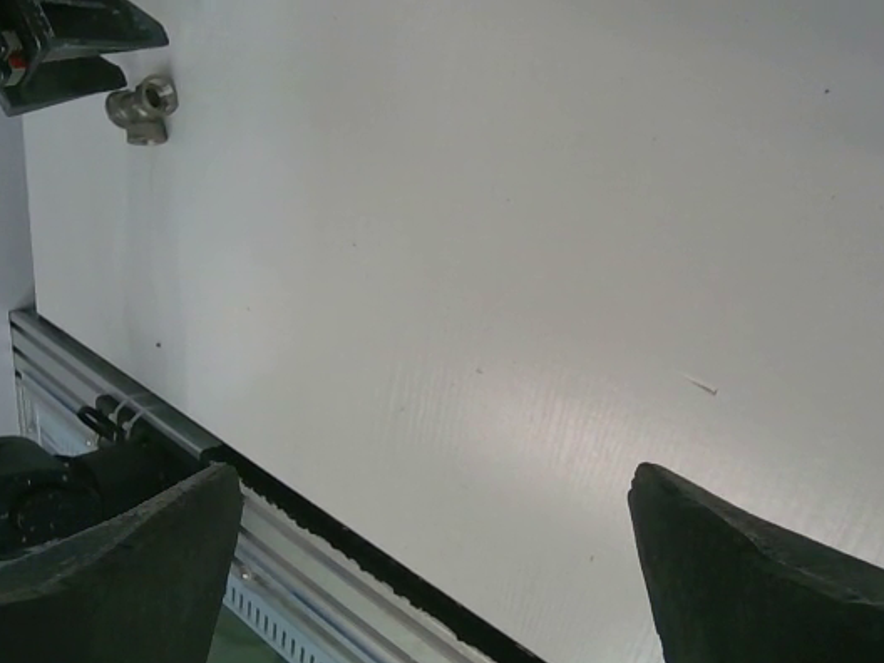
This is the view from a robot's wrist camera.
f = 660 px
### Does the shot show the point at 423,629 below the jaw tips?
Yes.

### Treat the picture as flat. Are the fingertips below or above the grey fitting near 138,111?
The fingertips appear below the grey fitting near 138,111 in the picture.

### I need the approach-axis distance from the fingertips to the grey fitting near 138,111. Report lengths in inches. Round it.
It's 14 in.

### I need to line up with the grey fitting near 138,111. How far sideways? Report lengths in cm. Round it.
Probably 20 cm to the left.

